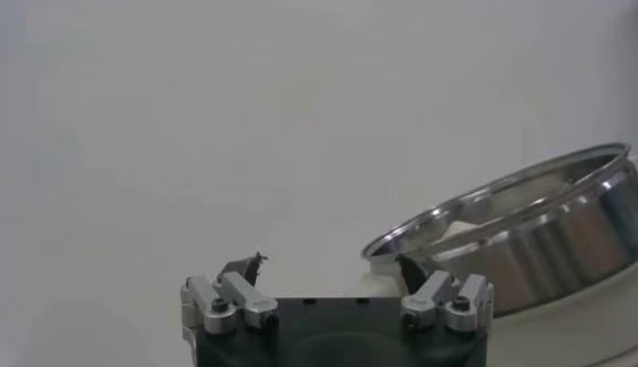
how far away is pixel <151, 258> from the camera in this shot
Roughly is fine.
That's 66 centimetres.
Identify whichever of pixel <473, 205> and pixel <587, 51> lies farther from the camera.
Pixel <587, 51> is deeper.
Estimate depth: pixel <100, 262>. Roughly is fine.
Pixel <100, 262> sits about 65 centimetres away.
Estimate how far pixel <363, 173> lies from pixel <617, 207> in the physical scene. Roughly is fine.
Estimated: 45 centimetres.
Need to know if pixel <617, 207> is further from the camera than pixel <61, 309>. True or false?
False.
